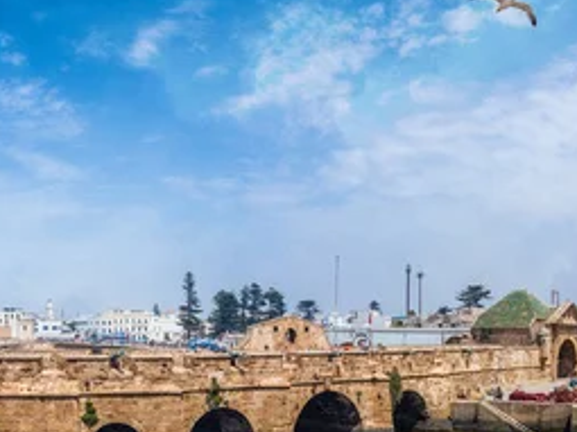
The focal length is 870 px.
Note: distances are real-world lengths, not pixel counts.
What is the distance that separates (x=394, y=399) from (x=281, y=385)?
5.84m

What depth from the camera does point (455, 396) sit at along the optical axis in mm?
34271

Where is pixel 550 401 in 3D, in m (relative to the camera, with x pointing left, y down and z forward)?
(-9.94, 7.21, 35.05)

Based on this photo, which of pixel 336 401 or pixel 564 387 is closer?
pixel 336 401

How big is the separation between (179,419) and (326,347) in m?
18.1

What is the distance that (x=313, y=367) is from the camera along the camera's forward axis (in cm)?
2745

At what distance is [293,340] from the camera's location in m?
38.7

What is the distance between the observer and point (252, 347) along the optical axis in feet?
127

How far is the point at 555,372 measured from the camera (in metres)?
44.4

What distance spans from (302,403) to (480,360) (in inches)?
480

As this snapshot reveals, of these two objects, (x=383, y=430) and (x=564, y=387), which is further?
(x=564, y=387)

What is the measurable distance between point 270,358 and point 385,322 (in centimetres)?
5700

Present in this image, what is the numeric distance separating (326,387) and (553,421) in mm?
10745

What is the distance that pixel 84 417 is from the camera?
2202cm

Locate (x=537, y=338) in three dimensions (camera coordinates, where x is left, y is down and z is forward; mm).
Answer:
(-11748, 5965, 43904)

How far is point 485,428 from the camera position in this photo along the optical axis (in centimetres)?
3365

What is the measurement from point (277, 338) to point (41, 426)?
18258 mm

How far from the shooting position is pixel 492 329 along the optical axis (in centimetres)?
4694

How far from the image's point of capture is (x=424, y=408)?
3287 cm

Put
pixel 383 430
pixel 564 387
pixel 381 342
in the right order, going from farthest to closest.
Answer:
pixel 381 342 > pixel 564 387 > pixel 383 430

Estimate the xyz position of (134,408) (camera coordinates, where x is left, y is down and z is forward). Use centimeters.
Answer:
(413, 521, 2288)

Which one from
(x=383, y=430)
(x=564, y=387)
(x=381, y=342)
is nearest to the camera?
(x=383, y=430)
